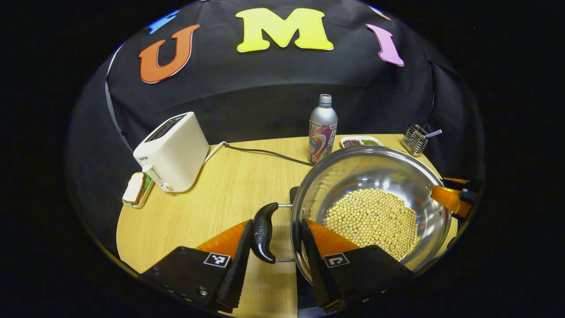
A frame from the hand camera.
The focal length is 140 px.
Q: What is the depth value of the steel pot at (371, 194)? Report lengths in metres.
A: Approximately 0.195 m.
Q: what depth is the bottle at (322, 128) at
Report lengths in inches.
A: The camera is 10.4 in from the bottle at (322, 128).
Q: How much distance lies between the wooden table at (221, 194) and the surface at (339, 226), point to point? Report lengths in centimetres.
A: Roughly 24.9 cm in a straight line.
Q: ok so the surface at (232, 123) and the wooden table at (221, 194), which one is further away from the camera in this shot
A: The surface at (232, 123), it's more distant.
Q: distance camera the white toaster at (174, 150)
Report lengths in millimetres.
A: That's 244 mm.
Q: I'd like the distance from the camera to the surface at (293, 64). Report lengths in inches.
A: I'd estimate 15.0 in.
